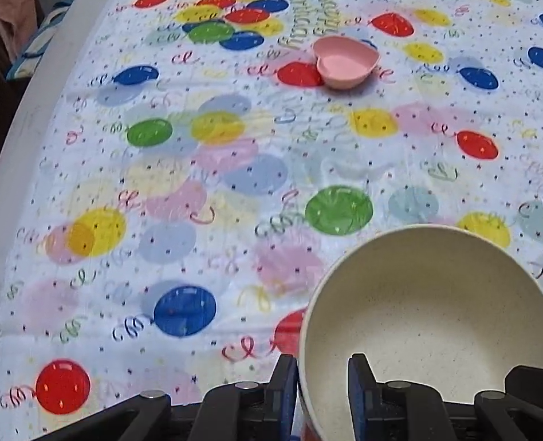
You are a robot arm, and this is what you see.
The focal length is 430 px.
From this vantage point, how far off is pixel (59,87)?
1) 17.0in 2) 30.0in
1
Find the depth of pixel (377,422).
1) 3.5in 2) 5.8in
1
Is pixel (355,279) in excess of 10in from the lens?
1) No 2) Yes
1
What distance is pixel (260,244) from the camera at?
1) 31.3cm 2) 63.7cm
1
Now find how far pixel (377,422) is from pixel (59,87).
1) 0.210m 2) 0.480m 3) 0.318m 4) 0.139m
2
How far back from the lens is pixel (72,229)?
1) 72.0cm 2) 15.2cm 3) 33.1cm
3
